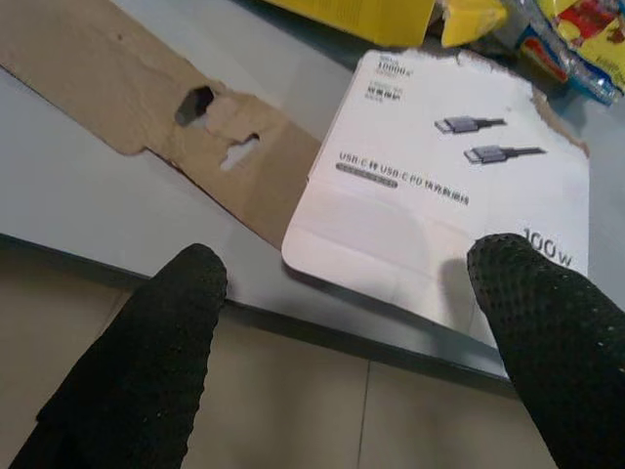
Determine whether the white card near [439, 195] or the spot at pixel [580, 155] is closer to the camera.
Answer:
Pretty sure it's the white card near [439, 195].
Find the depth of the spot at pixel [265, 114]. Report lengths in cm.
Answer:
The spot at pixel [265, 114] sits about 16.0 cm away.
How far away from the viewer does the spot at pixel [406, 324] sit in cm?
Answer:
Maybe 13.3 cm.
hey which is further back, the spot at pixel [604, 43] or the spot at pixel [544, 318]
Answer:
The farther one is the spot at pixel [604, 43].
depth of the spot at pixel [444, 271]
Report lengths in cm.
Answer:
Estimated at 12.3 cm.
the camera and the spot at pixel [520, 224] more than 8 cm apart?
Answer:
Yep.
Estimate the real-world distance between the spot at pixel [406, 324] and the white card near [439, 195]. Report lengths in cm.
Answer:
4.5 cm or so.
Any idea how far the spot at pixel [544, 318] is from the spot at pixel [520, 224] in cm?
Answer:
approx 7.5 cm
